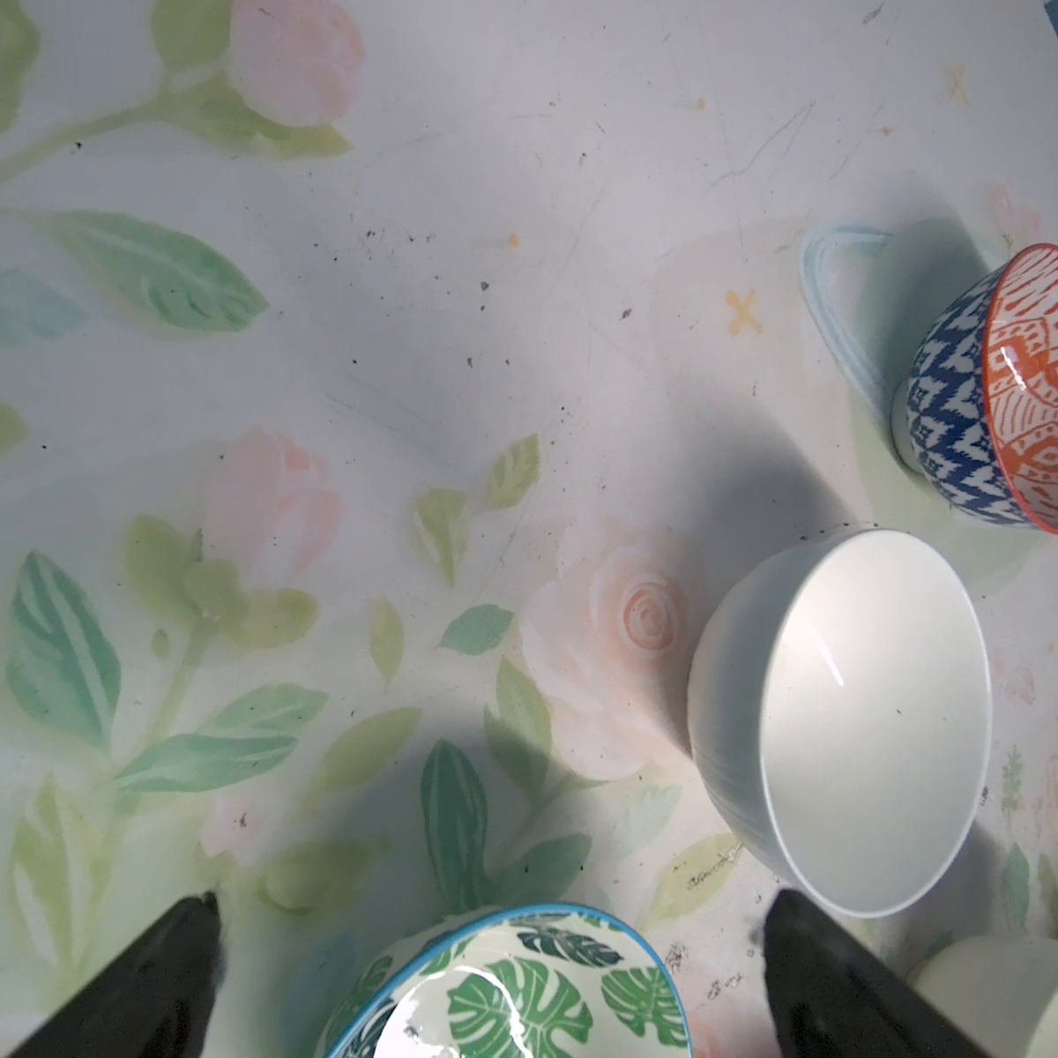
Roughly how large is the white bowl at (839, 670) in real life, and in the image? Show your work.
True size ~ 11.8 cm
Edge pixels: (808, 543), (880, 915)
Size in the image = sqrt((880 - 808)**2 + (915 - 543)**2) = 379 px
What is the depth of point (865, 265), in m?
0.292
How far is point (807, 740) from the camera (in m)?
0.251
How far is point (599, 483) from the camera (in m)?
0.226
